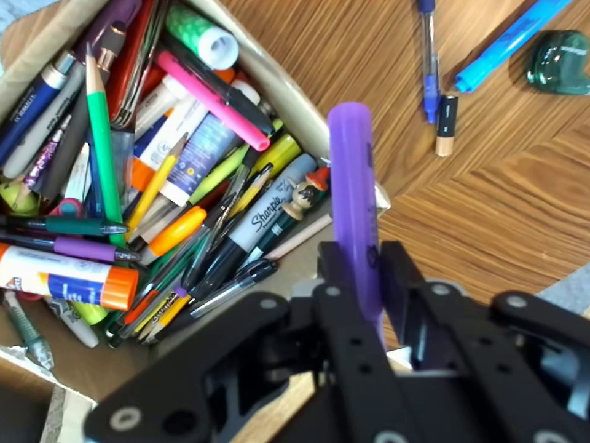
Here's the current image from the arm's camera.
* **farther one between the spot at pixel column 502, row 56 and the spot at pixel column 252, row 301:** The spot at pixel column 502, row 56
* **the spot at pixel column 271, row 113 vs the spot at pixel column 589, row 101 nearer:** The spot at pixel column 271, row 113
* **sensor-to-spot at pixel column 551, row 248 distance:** 19.1 inches
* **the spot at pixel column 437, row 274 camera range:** 18.3 inches
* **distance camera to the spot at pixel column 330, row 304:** 4.7 inches
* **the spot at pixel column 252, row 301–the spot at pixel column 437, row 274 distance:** 15.0 inches
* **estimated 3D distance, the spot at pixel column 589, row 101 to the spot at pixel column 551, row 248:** 6.0 inches
